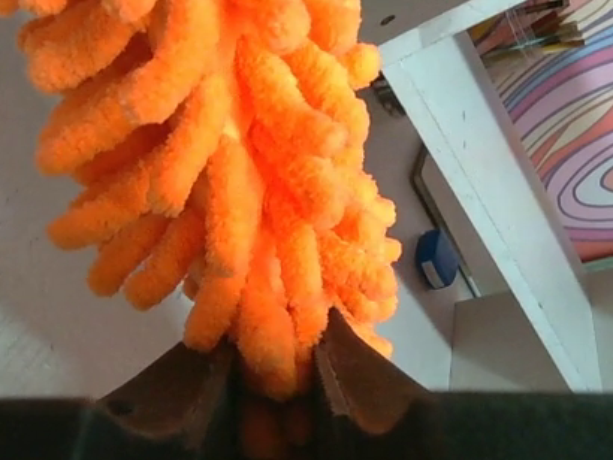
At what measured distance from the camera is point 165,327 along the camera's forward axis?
0.900 feet

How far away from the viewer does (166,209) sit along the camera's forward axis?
0.099 meters

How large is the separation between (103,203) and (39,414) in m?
0.080

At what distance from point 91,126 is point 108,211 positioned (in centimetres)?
1.7

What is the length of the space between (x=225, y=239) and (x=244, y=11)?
1.51 inches

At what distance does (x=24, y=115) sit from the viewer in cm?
24.5

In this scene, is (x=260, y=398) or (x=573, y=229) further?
(x=573, y=229)

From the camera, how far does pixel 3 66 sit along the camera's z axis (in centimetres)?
24.3

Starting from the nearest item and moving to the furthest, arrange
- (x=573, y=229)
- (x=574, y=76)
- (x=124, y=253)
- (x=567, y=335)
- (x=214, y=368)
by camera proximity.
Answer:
(x=214, y=368), (x=124, y=253), (x=567, y=335), (x=574, y=76), (x=573, y=229)

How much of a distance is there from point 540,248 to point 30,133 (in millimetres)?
320

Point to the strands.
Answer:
[223,96]

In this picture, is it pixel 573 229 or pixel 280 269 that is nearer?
pixel 280 269

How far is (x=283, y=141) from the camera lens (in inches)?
3.98

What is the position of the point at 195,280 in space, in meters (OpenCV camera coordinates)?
(-0.022, 0.010, 0.115)

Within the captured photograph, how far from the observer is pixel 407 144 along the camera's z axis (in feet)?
1.957

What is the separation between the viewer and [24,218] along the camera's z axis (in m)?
0.231

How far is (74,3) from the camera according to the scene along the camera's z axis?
0.325 feet

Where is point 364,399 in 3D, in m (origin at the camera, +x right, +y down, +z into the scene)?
(0.008, 0.023, 0.079)
